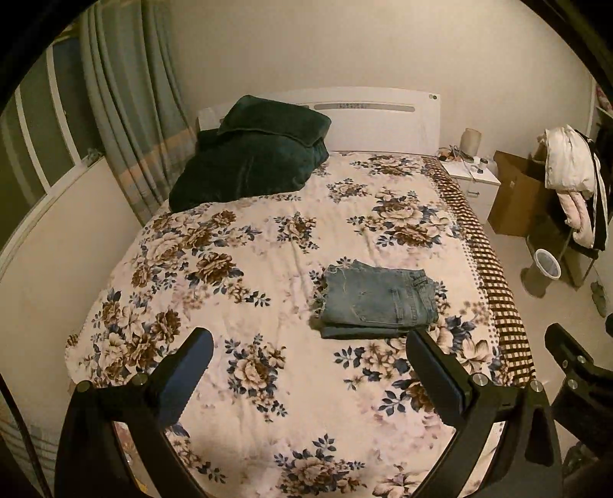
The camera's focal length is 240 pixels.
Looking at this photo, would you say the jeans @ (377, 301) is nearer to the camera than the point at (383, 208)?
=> Yep
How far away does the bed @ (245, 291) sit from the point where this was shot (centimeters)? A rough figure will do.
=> 77 centimeters
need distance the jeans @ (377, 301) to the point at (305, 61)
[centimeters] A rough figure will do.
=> 156 centimeters
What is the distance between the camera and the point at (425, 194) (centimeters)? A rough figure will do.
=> 106 centimeters
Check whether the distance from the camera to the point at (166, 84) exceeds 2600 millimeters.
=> Nope
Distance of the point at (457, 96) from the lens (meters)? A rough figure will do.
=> 1.12 meters
